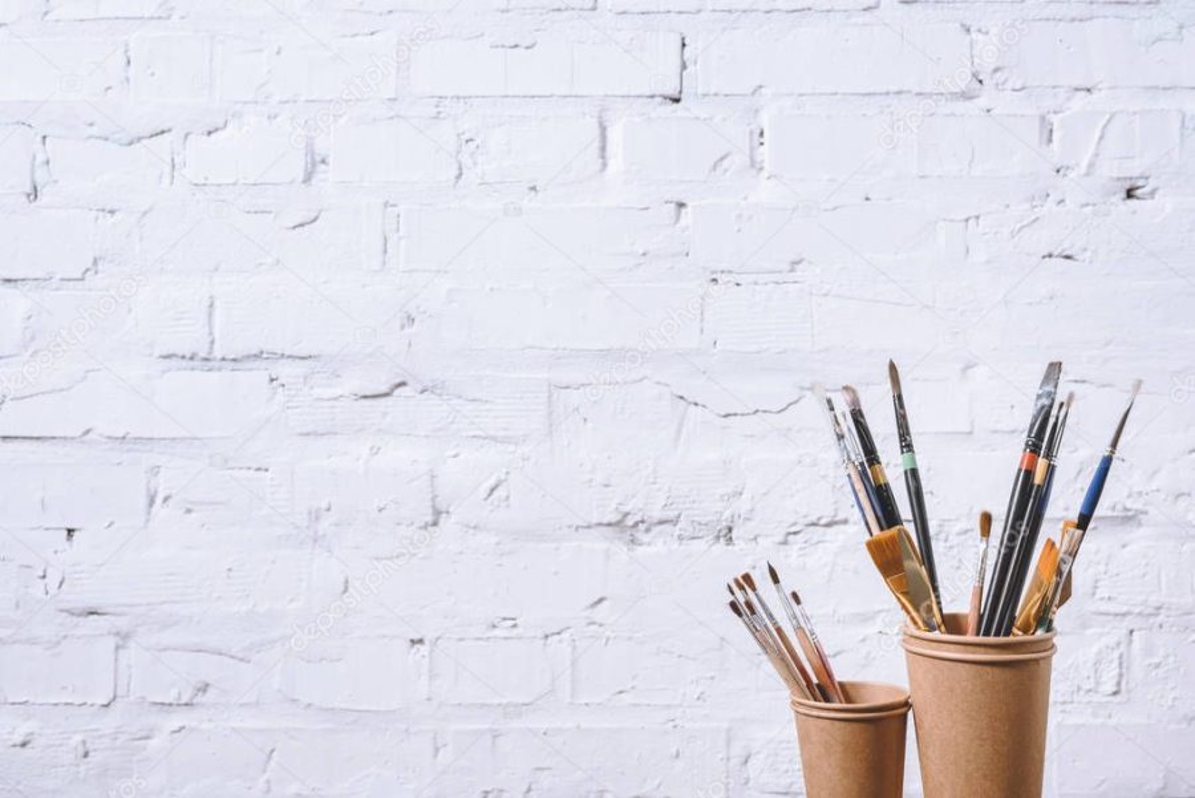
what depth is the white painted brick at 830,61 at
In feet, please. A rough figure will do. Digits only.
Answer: 4
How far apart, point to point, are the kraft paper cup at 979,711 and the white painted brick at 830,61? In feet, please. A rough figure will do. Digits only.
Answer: 2
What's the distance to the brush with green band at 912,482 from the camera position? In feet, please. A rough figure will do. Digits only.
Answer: 4
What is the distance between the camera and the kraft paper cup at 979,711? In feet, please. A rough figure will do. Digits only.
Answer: 3
